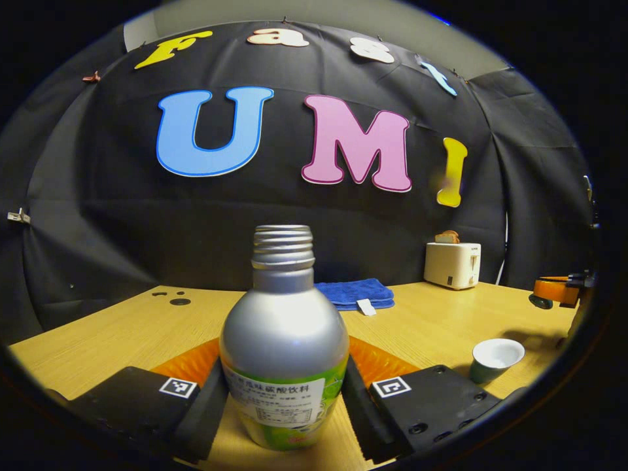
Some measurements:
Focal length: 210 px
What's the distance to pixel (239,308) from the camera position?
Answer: About 3.5 in.
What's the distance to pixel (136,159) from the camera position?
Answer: About 15.1 in.
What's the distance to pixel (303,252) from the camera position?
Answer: About 3.6 in.
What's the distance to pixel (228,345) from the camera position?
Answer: About 3.1 in.
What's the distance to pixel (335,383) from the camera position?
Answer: About 3.2 in.
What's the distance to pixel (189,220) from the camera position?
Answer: About 18.5 in.
